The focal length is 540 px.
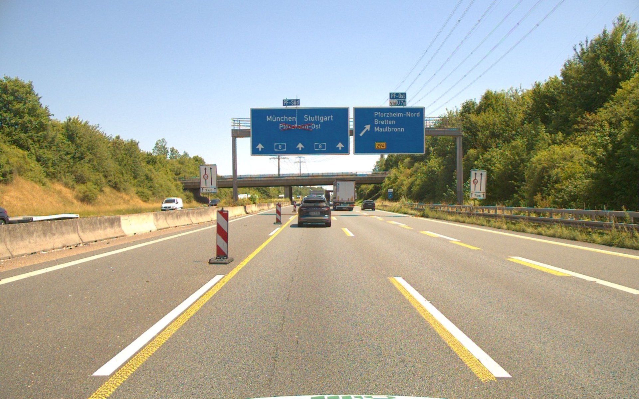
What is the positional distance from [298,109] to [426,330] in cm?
4518

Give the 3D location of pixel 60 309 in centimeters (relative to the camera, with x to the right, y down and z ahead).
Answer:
(-366, 149, 744)

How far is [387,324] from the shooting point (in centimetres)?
665

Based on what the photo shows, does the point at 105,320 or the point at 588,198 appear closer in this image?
the point at 105,320

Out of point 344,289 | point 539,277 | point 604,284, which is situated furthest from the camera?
point 539,277

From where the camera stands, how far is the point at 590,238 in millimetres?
21069

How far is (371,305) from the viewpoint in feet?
25.8

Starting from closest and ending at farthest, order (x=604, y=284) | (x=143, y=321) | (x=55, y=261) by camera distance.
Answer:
(x=143, y=321)
(x=604, y=284)
(x=55, y=261)

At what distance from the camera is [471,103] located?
66.6 metres

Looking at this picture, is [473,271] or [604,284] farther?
[473,271]

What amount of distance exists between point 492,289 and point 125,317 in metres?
6.05

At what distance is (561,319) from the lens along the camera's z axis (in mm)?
7057

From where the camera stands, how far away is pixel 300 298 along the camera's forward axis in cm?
829

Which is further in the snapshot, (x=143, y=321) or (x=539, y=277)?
(x=539, y=277)

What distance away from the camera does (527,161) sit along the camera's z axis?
4127cm

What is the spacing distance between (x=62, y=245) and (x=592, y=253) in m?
15.8

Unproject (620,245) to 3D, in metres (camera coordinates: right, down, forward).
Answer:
(10.37, 1.65, 18.87)

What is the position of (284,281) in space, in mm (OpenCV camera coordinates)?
(-757, 1522, 10050)

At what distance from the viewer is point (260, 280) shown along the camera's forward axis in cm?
1009

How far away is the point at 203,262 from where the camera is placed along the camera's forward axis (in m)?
13.0

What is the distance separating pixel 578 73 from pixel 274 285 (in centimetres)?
4007

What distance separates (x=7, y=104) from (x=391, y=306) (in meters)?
74.6

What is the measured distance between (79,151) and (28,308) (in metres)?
79.7
